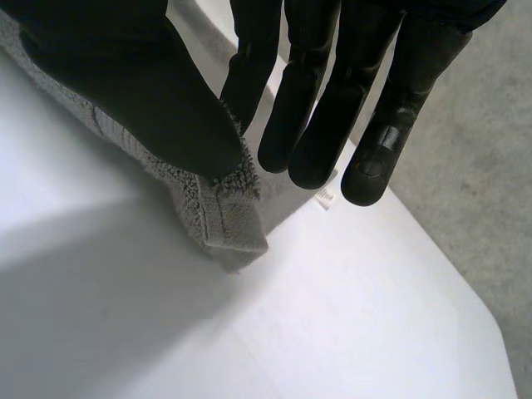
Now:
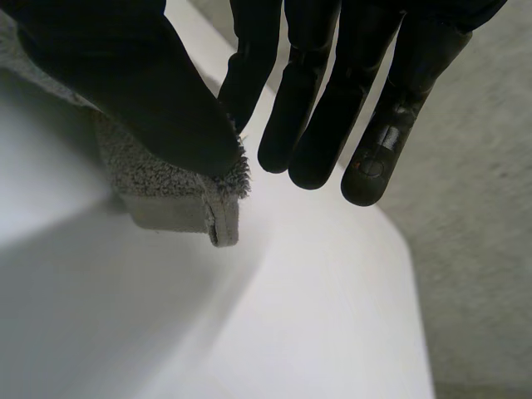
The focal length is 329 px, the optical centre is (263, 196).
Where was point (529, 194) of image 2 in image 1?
out of view
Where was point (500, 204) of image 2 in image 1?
out of view
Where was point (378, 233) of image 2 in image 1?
[469, 312]
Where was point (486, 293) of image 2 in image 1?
out of view
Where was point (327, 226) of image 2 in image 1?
[422, 306]
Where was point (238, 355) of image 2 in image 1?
out of view
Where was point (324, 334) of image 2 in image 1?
out of view
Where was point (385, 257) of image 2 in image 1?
[479, 342]
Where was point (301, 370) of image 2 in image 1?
out of view
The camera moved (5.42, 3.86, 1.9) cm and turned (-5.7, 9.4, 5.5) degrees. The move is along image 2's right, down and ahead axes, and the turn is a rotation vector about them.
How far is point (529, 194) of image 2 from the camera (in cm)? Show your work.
In image 1: out of view, so can't triangulate
Depth by eye ~ 58.0 cm
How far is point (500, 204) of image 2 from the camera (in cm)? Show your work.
In image 1: out of view, so can't triangulate
Depth by eye ~ 59.9 cm
